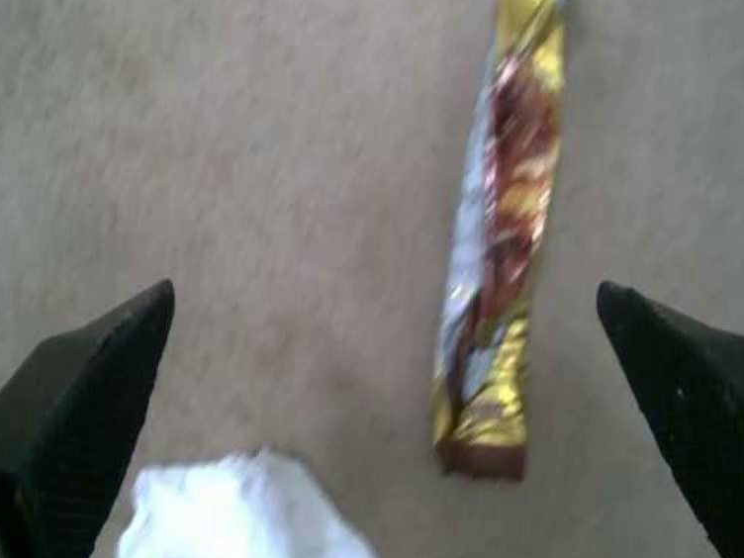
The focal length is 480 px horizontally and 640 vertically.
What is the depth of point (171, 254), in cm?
21.5
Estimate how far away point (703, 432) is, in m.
0.087
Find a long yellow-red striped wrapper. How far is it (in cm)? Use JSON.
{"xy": [501, 231], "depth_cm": 20.0}
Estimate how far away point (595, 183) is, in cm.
21.7
